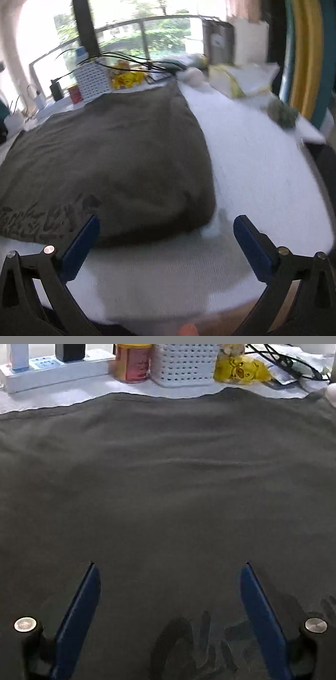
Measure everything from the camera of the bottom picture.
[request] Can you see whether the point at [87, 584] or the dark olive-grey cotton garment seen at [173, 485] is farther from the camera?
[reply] the dark olive-grey cotton garment seen at [173, 485]
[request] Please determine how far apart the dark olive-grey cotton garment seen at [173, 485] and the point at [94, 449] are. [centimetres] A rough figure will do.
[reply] 8 centimeters
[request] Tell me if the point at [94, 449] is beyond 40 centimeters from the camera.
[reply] no
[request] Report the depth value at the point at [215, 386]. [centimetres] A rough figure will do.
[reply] 45 centimeters
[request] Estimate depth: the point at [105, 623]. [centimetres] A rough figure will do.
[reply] 16 centimeters
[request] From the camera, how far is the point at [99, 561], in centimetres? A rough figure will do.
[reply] 19 centimeters
